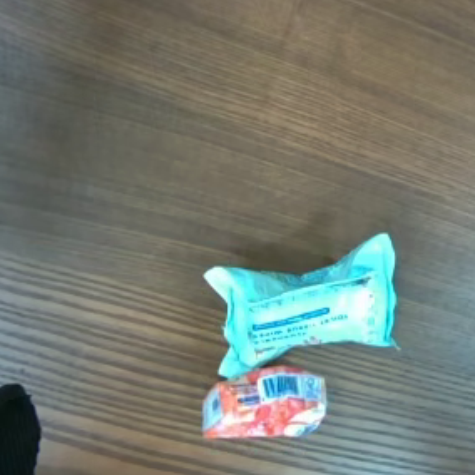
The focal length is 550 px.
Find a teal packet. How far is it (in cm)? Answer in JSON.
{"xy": [328, 305], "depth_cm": 33.6}
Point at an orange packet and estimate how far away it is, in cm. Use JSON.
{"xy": [268, 403], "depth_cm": 33.0}
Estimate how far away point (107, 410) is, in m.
0.349
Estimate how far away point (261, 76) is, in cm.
35.3
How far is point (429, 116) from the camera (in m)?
0.389
